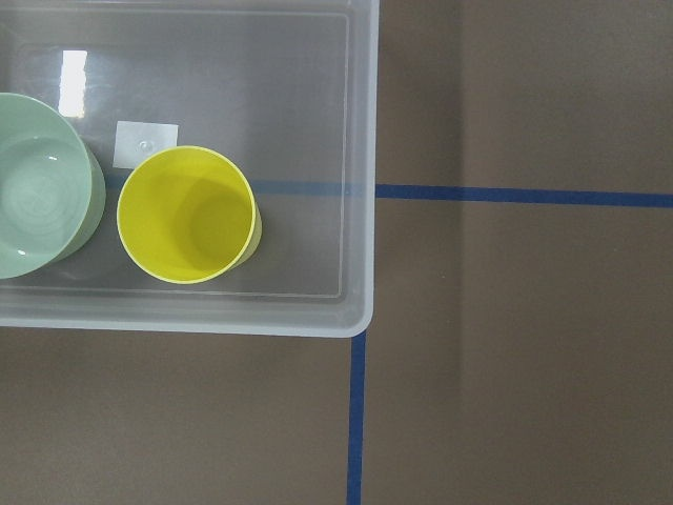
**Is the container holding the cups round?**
No, the container has straight sides with a rounded corner.

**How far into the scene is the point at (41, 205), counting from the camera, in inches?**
14.0

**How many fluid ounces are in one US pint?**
16 fluid ounces

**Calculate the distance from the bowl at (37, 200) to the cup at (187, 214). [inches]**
4.6

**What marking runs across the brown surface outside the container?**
Straight blue lines

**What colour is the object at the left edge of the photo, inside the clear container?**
It is pale green.

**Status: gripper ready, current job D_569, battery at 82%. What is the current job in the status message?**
D_569

